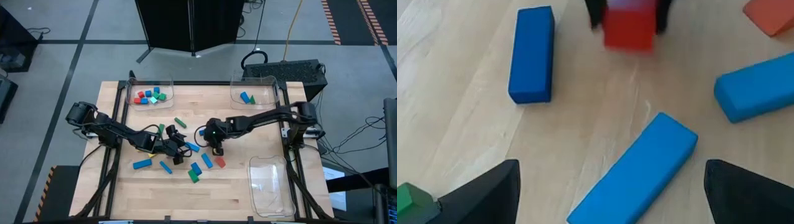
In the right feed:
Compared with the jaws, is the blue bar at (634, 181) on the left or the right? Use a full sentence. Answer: Relative to the gripper, the blue bar at (634, 181) is on the right.
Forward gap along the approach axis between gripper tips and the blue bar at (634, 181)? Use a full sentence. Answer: The forward distance from the fingertips along the tool axis to the blue bar at (634, 181) is 44 mm.
